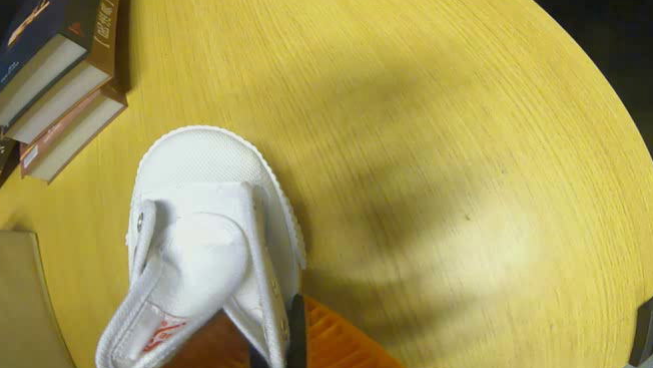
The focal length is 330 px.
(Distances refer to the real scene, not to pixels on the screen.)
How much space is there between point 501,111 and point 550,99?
41mm

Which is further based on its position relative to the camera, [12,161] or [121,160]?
[12,161]

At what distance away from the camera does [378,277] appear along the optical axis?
18.6 cm

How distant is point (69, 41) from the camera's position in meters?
0.182

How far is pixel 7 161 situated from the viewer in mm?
357

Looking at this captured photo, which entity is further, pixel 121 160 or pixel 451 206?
pixel 121 160

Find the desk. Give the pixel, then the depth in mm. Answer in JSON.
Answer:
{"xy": [433, 147], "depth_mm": 193}

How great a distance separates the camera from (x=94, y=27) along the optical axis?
215 mm

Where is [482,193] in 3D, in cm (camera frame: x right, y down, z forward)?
(9.2, 0.7, 17.9)

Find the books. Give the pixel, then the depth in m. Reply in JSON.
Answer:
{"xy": [62, 67], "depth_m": 0.202}

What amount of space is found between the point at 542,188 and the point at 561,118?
2.18 inches

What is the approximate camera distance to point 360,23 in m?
0.228

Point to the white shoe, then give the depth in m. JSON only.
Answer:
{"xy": [207, 248], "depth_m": 0.132}

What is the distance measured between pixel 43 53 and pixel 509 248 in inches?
14.91

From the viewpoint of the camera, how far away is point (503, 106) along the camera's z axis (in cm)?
18.4

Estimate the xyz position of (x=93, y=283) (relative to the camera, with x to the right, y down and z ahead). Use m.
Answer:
(-0.227, 0.119, 0.254)

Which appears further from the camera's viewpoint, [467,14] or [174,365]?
[467,14]

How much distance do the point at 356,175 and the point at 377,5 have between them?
0.530 ft

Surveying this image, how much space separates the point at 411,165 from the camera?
195mm

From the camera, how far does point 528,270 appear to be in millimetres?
161
